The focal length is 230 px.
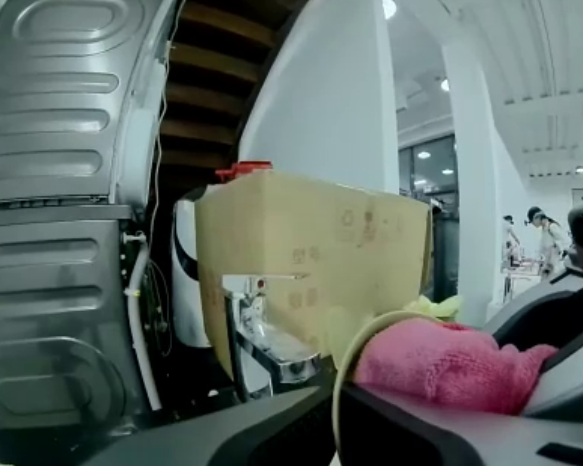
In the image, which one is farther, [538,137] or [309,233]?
[538,137]

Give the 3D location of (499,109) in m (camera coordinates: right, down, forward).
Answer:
(2.503, -1.714, 2.019)

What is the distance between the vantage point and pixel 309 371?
15.9 cm

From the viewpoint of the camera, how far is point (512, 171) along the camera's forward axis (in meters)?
3.059

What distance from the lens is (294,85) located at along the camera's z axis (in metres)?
1.417

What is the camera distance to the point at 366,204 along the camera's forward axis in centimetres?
44.6

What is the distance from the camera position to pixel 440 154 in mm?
3617

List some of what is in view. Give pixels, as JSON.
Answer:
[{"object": "bowl", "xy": [342, 365]}]

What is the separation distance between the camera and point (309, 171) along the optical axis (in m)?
1.220

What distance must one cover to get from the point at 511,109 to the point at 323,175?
2.990 meters

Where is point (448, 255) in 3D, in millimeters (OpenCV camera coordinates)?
(1125, 140, 1393)

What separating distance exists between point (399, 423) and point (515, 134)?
4.329 m

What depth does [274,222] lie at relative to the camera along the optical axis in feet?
1.139

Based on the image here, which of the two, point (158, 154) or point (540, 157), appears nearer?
point (158, 154)

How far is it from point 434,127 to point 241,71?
11.539 feet

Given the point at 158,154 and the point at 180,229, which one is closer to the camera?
the point at 158,154

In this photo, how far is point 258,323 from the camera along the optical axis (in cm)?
24.8

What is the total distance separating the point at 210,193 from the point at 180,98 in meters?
1.370
